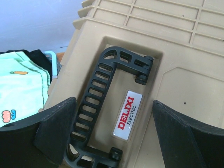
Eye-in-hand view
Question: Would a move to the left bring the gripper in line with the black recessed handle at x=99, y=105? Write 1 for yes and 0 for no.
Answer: 1

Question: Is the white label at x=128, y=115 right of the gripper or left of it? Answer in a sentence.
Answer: To line up with the white label at x=128, y=115, the gripper must shift right.

